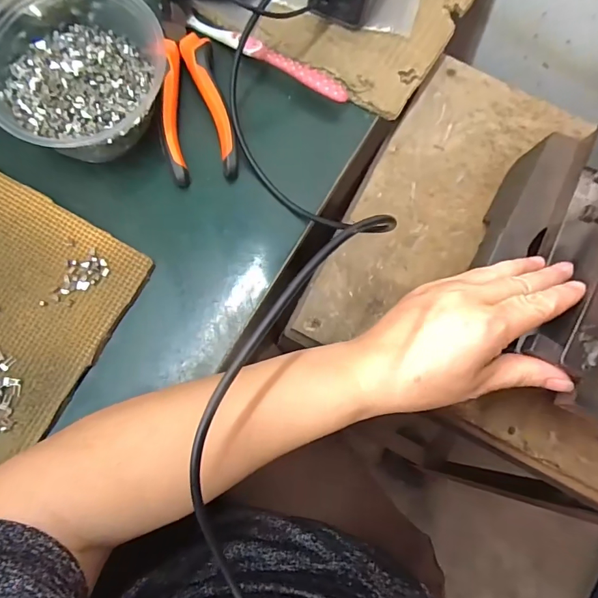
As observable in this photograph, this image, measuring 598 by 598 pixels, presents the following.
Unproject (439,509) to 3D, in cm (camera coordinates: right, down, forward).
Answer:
(32.6, 50.5, 102.6)

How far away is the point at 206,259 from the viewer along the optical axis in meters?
0.348

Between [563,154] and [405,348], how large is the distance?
216mm

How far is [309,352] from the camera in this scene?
28.0 centimetres

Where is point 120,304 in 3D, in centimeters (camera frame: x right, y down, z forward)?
(-14.1, 0.6, 32.4)

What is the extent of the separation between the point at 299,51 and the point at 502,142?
0.200 m

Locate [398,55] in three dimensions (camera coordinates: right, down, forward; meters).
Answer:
(0.083, -0.208, 0.404)

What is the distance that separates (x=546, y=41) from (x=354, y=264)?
14.58 inches

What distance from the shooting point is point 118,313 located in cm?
32.4

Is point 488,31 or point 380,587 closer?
point 380,587

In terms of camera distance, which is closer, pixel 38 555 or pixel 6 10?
pixel 38 555

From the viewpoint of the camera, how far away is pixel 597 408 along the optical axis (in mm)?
306

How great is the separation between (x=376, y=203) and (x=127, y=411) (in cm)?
27.3

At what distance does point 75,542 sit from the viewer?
20.6 centimetres

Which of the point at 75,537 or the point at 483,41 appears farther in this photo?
the point at 483,41

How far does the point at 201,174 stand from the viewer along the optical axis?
368 millimetres

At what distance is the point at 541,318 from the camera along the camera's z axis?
10.82 inches

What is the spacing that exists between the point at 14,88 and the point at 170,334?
0.713ft

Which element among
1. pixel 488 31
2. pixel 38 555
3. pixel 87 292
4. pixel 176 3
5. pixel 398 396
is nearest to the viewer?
pixel 38 555

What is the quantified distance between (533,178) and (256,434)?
0.942 feet

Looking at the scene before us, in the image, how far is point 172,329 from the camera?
333 millimetres

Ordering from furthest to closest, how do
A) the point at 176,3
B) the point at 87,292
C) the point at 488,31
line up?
the point at 488,31, the point at 176,3, the point at 87,292

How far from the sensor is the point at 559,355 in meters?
0.279
